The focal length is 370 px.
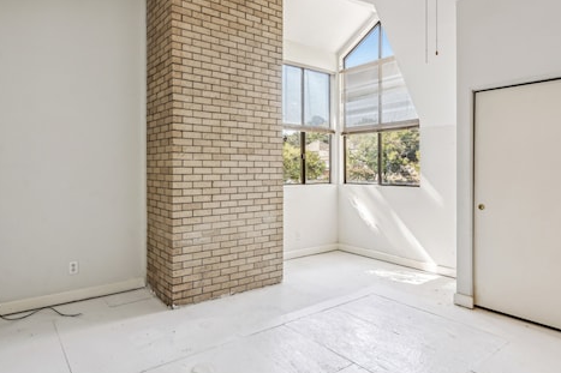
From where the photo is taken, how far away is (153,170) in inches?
150

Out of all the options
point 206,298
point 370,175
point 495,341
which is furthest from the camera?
point 370,175

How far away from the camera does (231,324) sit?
3.16 m

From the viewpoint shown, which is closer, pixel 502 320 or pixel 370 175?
pixel 502 320

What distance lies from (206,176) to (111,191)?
1065mm

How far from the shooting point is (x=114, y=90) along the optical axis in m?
3.75

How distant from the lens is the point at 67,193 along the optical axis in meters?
3.54

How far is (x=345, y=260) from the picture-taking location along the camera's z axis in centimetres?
538

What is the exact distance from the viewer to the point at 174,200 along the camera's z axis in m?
3.43

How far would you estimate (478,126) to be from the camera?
3.55 meters

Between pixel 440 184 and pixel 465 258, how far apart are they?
52.2 inches

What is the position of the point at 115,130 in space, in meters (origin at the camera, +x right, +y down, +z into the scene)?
(-1.73, -0.60, 3.79)

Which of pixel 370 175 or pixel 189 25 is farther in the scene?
pixel 370 175

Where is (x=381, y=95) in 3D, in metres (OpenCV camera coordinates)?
(1.46, -1.33, 5.39)

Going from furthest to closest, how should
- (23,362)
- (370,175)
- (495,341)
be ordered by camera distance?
(370,175)
(495,341)
(23,362)

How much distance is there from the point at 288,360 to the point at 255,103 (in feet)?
8.16

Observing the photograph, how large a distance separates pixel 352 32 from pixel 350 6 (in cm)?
63

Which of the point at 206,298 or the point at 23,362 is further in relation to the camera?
the point at 206,298

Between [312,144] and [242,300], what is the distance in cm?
284

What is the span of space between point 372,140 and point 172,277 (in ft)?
11.6

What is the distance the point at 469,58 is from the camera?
11.5 feet

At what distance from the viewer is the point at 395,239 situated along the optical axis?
525 centimetres

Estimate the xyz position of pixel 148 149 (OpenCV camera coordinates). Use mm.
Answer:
(-1429, -405, 3920)
